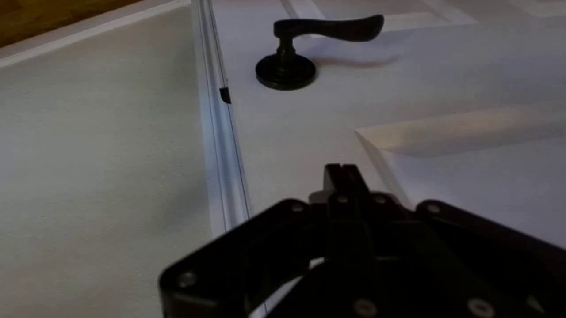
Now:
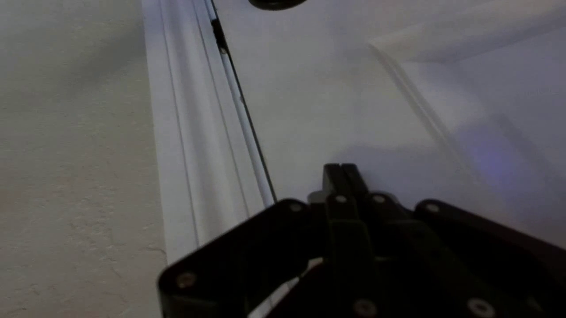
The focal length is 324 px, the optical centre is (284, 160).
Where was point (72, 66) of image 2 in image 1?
[160, 209]
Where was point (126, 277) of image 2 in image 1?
out of view
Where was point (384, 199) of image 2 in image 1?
on the gripper
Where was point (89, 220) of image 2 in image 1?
out of view
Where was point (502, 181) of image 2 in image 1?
out of view
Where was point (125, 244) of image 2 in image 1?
out of view
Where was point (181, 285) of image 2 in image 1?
on the gripper
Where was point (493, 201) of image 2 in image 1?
out of view
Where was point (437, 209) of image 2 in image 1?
on the gripper
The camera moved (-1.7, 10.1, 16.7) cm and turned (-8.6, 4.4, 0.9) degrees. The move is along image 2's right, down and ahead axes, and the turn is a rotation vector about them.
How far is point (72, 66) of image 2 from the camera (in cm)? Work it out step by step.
In image 1: (160, 209)
Lens distortion: small
With the camera's turn undone = (160, 209) rotated by (8.6, -4.4, -0.9) degrees = (133, 163)
Parallax in y = 163 - 66 = 97 px
Pixels from centre = 163 - 160 = 3 px
Depth = (focal length * move down - pixels from centre * move ahead) / parallax = (324 * 10.1 - 3 * 16.7) / 97 = (3272.4 - 50.1) / 97 = 3222.3 / 97 = 33.2 cm
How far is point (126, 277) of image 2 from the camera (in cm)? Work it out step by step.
In image 1: out of view, so can't triangulate
Estimated depth: about 20.5 cm
